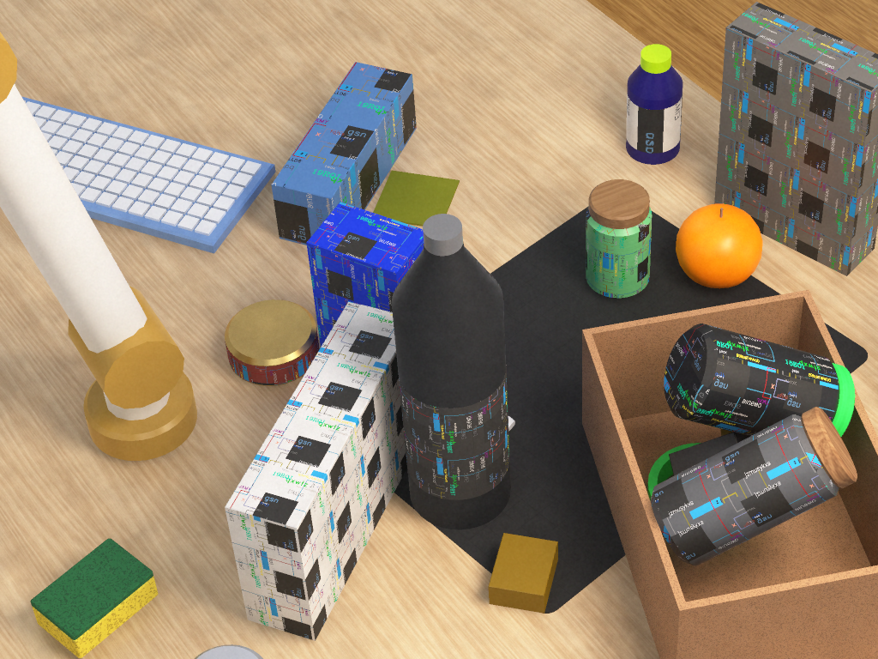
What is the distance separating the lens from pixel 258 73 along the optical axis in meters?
2.138

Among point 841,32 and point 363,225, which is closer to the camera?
point 363,225

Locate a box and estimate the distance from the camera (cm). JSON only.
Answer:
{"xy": [345, 150], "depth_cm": 192.9}

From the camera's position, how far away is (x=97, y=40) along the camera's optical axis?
2.194 metres

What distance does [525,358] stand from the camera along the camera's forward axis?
1821 mm

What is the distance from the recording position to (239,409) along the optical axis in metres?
1.796

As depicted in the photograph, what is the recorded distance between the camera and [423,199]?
197.9 centimetres

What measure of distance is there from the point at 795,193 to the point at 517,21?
0.459 metres

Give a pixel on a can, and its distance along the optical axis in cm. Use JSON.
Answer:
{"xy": [271, 342], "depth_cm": 180.4}

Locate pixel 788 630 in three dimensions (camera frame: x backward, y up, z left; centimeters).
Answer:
(-151.5, -23.1, -26.8)

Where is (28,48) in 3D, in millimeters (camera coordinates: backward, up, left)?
(-2190, 312, 455)

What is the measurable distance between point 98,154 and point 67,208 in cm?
48.4

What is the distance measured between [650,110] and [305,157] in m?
0.344

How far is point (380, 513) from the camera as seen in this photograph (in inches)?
66.68

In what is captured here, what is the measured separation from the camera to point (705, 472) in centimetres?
151.8

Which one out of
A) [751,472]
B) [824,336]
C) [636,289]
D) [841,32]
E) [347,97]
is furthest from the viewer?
[841,32]

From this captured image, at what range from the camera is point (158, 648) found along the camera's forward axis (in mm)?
1616

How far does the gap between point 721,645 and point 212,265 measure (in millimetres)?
678

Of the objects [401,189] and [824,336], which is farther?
[401,189]
